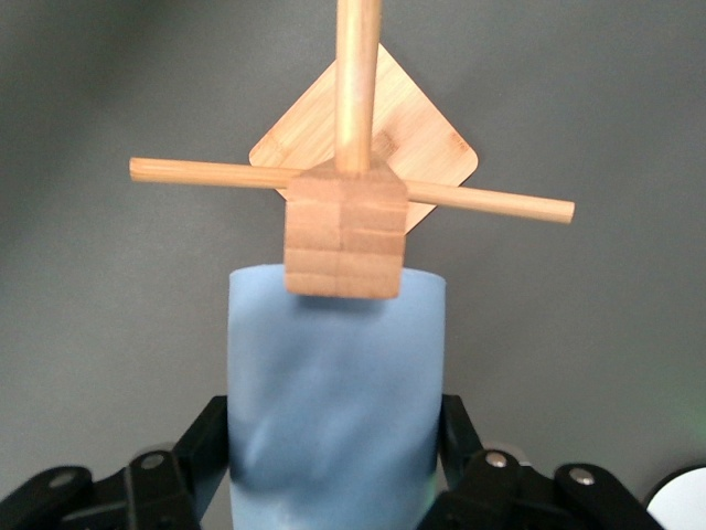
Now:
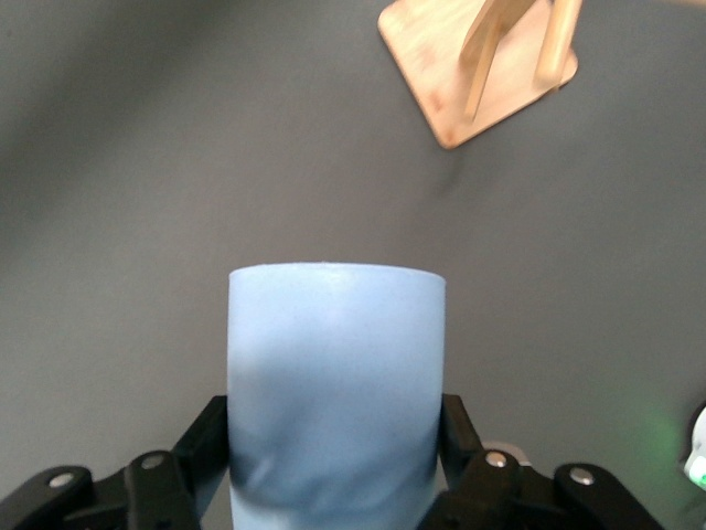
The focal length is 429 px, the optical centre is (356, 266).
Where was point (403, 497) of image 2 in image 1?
moved
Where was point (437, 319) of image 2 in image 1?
moved
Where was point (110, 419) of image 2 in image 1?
out of view
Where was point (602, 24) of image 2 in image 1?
[495, 130]
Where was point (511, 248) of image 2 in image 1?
hidden
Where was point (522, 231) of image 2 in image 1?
hidden
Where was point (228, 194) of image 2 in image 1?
[119, 338]
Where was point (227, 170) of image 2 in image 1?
[113, 314]
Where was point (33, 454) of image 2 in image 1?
out of view
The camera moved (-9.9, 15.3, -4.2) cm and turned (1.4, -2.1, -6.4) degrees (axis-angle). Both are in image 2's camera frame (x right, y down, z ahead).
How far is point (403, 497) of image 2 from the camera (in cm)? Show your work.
In image 1: it moved, so can't triangulate
Depth by eye ≈ 11.7 cm
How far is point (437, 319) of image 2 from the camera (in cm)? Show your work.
In image 1: it moved, so can't triangulate
Depth by eye ≈ 12.7 cm
